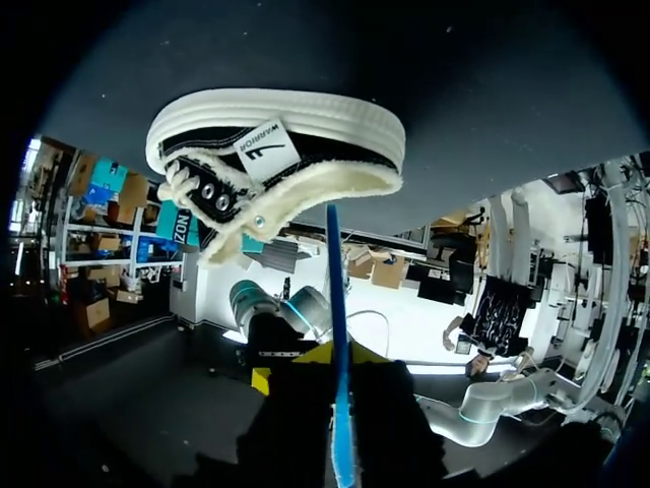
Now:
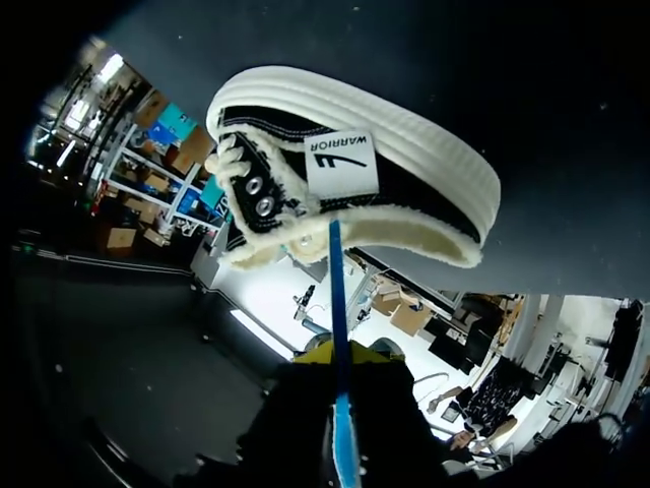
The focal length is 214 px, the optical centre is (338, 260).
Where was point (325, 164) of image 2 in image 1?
[255, 156]
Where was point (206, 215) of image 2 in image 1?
[165, 254]
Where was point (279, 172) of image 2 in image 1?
[224, 173]
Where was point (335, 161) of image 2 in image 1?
[261, 151]
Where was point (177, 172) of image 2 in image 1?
[124, 225]
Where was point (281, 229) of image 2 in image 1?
[242, 212]
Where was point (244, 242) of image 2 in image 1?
[215, 234]
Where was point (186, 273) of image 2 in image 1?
[169, 318]
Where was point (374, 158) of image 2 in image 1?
[288, 137]
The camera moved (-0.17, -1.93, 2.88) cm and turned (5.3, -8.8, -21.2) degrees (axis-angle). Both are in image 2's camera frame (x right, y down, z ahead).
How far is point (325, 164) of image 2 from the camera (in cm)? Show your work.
Same point in image 1: (255, 156)
Lens distortion: too large to triangulate
Depth by eye ~ 9.8 cm
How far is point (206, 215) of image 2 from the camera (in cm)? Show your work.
Same point in image 1: (165, 254)
Lens distortion: too large to triangulate
Depth by eye ~ 308.5 cm
